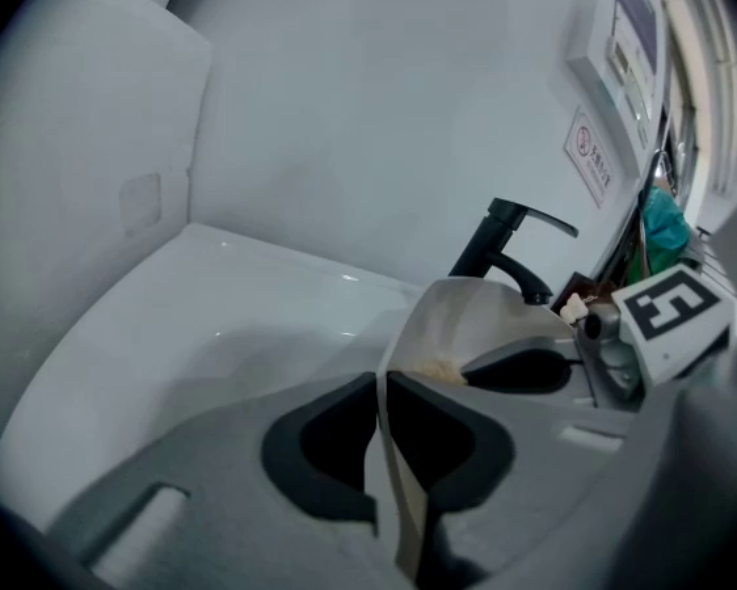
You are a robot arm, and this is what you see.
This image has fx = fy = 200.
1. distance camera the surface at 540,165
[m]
0.239
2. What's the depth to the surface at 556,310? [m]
0.417
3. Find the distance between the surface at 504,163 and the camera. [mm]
236
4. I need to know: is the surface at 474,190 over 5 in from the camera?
Yes
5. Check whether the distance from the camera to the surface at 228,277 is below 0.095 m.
No
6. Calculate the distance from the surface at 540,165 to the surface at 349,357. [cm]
43.9
